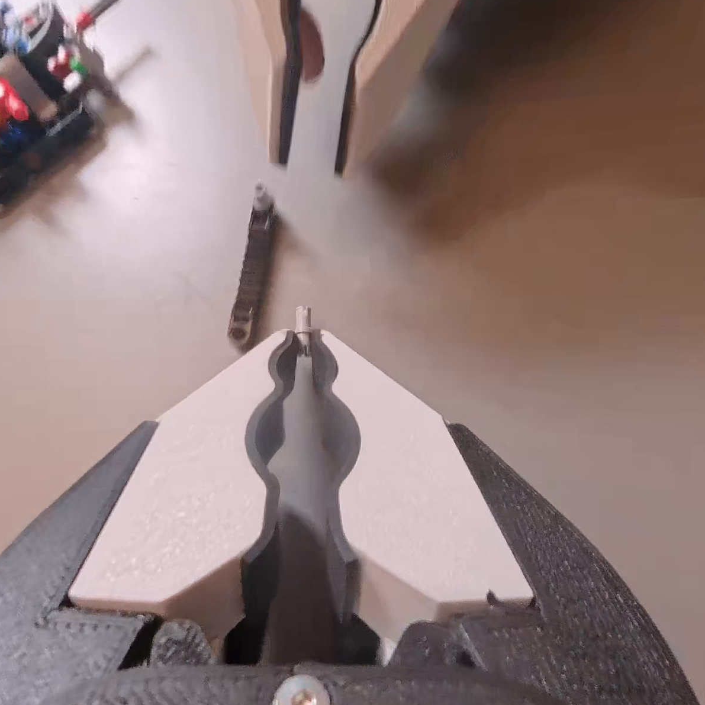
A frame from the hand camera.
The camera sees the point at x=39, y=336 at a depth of 161 mm.
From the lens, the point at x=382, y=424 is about 97 mm away.
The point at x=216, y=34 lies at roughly 199 mm from the camera.
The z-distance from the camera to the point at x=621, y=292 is 167 mm.
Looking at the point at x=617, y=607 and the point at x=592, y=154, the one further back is the point at x=592, y=154.
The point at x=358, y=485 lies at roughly 81 mm from the camera.
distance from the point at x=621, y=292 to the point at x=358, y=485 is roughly 128 mm
